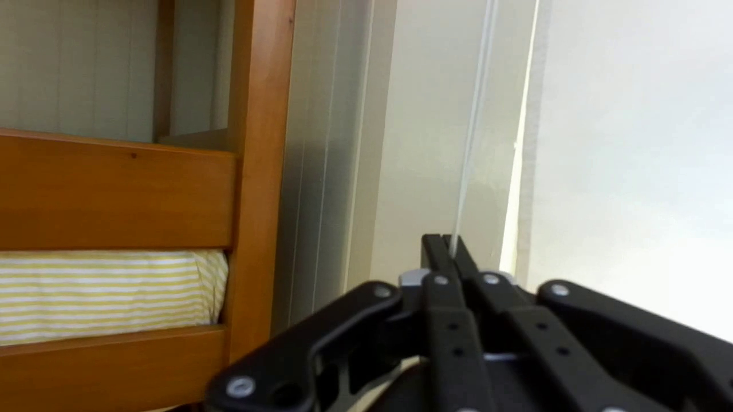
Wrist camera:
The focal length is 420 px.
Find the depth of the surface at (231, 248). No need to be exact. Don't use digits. Seventeen inches.
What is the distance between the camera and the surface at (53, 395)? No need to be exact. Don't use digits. Fourteen inches.
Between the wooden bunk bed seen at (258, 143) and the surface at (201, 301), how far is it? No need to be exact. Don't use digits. Seven inches.
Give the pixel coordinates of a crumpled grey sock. No crumpled grey sock visible.
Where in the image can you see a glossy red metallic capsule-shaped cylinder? No glossy red metallic capsule-shaped cylinder visible.
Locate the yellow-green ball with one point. Not in frame.
